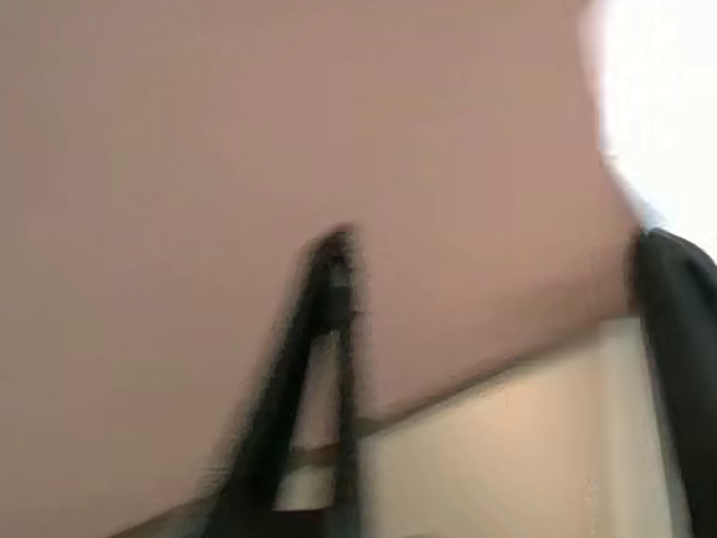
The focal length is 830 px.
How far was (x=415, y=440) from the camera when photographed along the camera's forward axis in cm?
79.2

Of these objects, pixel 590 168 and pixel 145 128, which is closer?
pixel 145 128

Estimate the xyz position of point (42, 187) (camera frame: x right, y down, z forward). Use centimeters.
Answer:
(-22.1, -5.7, 60.4)

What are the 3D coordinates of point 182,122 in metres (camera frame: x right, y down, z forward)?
(-0.131, -0.109, 0.636)

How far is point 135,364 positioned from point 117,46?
24.3 centimetres

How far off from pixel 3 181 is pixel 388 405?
1.314 ft

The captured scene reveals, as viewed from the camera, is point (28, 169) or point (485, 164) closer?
point (28, 169)

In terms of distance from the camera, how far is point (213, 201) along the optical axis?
66.3 cm

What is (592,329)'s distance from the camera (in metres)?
0.925

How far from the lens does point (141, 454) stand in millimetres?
701

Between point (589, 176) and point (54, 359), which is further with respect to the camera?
point (589, 176)

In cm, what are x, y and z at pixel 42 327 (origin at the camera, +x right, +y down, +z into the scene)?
(-23.2, 4.4, 63.3)

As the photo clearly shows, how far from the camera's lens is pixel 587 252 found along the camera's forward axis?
0.880m

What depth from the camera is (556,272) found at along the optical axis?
86.6 centimetres

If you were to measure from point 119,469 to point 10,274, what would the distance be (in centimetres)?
19.0

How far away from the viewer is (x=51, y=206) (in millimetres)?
610

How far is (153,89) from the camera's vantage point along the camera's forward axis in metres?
0.619

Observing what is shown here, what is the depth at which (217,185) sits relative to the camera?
26.08 inches

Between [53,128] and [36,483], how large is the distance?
0.279m

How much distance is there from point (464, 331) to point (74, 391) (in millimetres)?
368

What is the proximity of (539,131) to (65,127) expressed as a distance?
43.2 cm
